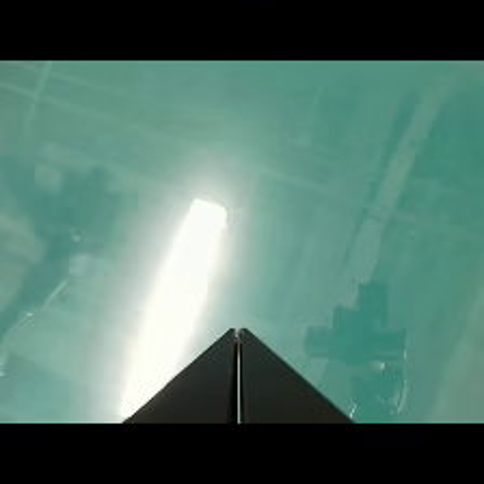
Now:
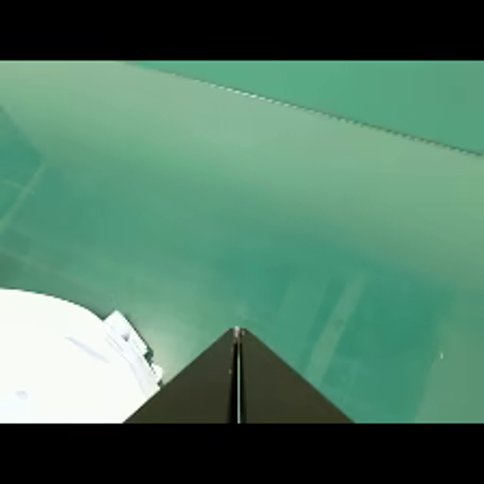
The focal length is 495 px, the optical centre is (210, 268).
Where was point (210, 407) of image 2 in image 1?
on the gripper
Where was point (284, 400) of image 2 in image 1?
on the gripper
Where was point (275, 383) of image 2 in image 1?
on the gripper
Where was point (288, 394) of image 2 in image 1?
on the gripper
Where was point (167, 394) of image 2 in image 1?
on the gripper
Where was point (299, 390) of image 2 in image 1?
on the gripper
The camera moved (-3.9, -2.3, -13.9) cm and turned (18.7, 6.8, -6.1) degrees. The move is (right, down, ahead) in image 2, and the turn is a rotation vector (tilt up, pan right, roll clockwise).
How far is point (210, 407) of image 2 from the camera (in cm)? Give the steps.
Same point in image 1: it moves with the camera, so can't triangulate
Depth by eye ≈ 10.9 cm
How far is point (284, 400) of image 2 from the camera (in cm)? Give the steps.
Same point in image 1: it moves with the camera, so can't triangulate
Depth by eye ≈ 11.2 cm
